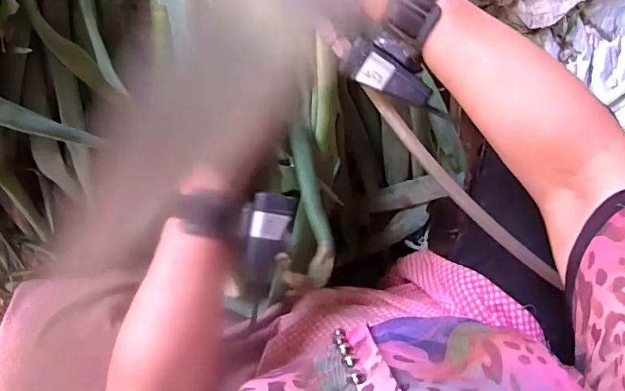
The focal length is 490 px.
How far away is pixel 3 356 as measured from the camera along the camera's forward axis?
0.357 metres

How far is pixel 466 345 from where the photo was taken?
0.287m

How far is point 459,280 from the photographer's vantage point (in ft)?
1.568

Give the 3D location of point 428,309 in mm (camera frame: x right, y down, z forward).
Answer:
(123, 118, 487)

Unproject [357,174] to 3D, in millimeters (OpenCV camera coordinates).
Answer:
(56, -25, 603)

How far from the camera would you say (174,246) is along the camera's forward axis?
1.172 ft

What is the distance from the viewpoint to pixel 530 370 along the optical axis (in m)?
0.231

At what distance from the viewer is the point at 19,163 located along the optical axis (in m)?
0.497

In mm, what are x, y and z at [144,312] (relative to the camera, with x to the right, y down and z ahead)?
(-120, 89, 339)

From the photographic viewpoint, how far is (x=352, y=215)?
62.5 centimetres

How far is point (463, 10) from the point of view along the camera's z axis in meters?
0.307

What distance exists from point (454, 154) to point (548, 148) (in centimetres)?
28.5

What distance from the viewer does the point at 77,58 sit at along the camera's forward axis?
0.469 metres

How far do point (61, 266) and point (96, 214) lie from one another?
0.366 ft
